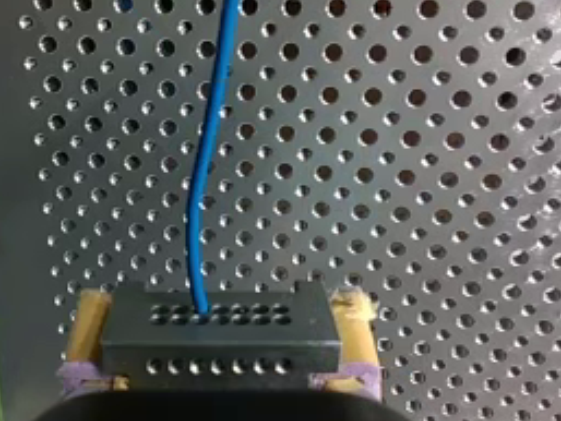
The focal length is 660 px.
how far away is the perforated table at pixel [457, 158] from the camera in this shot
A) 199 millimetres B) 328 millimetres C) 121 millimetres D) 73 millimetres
B)
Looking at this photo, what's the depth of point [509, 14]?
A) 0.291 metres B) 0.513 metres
A)
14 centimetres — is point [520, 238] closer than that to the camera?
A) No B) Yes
A)
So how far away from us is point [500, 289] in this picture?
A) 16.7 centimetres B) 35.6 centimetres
B)
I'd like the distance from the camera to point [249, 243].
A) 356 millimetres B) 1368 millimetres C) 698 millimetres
A)
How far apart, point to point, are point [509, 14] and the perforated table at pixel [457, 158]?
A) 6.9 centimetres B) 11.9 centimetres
A)
